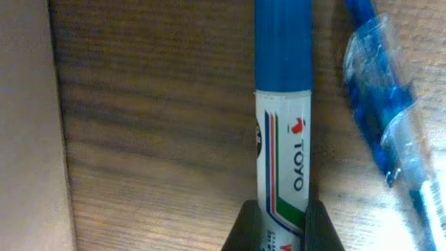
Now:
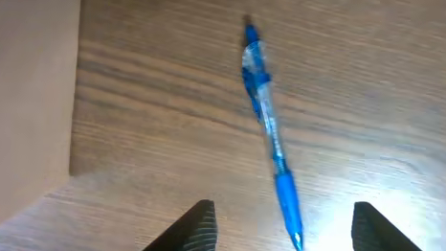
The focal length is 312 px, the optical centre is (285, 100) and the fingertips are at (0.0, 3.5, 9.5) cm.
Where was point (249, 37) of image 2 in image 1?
[357, 9]
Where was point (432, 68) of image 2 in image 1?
out of view
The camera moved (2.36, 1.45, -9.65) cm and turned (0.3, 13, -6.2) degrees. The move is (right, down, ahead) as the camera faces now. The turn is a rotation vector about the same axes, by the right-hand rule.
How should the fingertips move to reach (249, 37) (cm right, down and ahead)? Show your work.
Match in image 1: (357, 9)
Lens distortion: small
Without the rotation = (357, 9) rotated by (-0.3, -13, 6.2) degrees = (294, 18)
Disparity in x = 294 - 249 = 45 px
Pixels from centre = 294 - 285 = 9 px
Depth = (focal length * move right - pixels from centre * move ahead) / disparity = (312 * 2.36 - 9 * (-9.65)) / 45 = (736.32 - (-86.85)) / 45 = 823.17 / 45 = 18.3 cm
Right of the camera = (x - centre x) * depth / focal length = (249 - 285) * 18.3 / 312 = -2.1 cm
Down from the camera = (y - centre y) * depth / focal length = (37 - 100) * 18.3 / 312 = -3.7 cm
From the fingertips = (right, down, depth) - fingertips = (-2.1, -3.7, 18.3) - (0.0, 3.5, 9.5) = (-2.1, -7.2, 8.8) cm
Between the fingers? no
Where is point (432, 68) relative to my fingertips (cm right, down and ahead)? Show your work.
Match in image 1: out of view, so can't triangulate
Depth ≈ 18.7 cm
Right of the camera = (x - centre x) * depth / focal length = (432 - 285) * 18.7 / 312 = 8.8 cm
Down from the camera = (y - centre y) * depth / focal length = (68 - 100) * 18.7 / 312 = -1.9 cm
From the fingertips = (right, down, depth) - fingertips = (8.8, -1.9, 18.7) - (0.0, 3.5, 9.5) = (8.8, -5.4, 9.2) cm
Between the fingers? no
